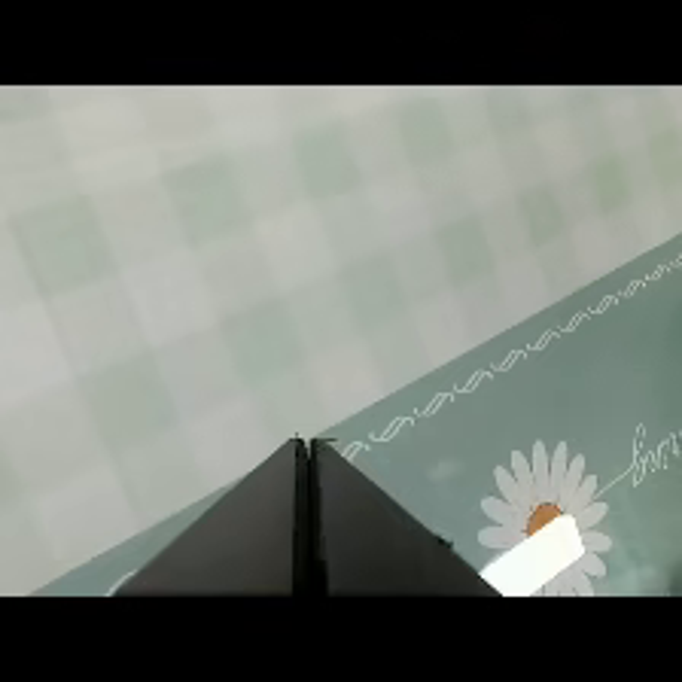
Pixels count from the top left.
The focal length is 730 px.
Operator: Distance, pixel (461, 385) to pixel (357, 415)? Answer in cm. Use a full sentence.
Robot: The distance separating pixel (461, 385) and pixel (357, 415) is roughly 7.9cm.
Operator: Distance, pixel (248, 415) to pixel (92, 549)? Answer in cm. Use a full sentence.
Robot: The distance separating pixel (248, 415) and pixel (92, 549) is roughly 9.9cm.
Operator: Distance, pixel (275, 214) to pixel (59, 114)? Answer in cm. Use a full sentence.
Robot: The distance separating pixel (275, 214) and pixel (59, 114) is roughly 11.9cm.
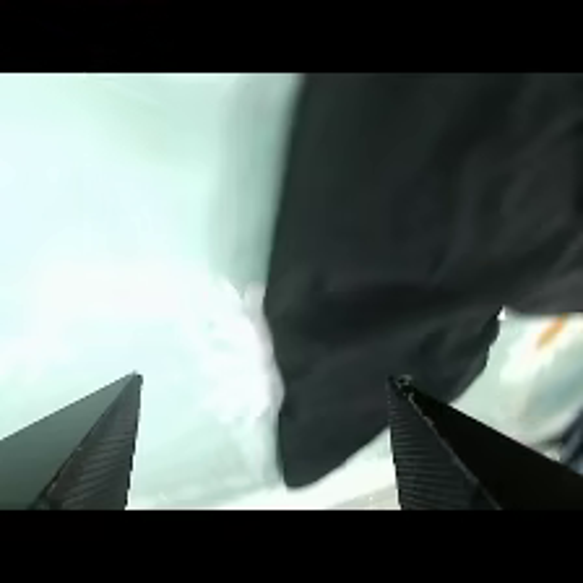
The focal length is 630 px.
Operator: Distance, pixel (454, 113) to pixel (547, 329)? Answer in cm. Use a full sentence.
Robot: The distance separating pixel (454, 113) and pixel (547, 329) is roughly 31.4cm.
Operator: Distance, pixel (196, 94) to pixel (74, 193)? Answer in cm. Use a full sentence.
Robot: The distance separating pixel (196, 94) and pixel (74, 193) is roughly 4.9cm.
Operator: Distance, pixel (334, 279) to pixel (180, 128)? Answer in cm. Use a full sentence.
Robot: The distance separating pixel (334, 279) and pixel (180, 128) is roughly 12.4cm.
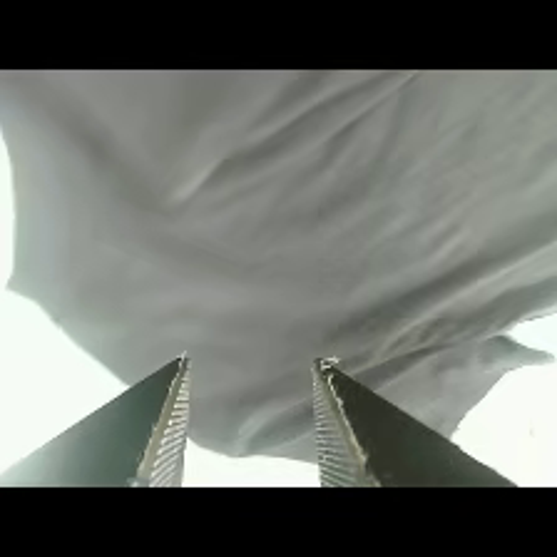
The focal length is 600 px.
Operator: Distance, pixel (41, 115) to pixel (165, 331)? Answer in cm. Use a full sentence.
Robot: The distance separating pixel (41, 115) and pixel (165, 331) is roughly 12.2cm.
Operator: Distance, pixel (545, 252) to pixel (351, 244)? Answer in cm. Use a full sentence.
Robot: The distance separating pixel (545, 252) and pixel (351, 244) is roughly 15.7cm.
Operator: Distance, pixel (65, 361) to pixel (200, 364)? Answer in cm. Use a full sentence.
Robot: The distance separating pixel (65, 361) and pixel (200, 364) is roughly 7.0cm.
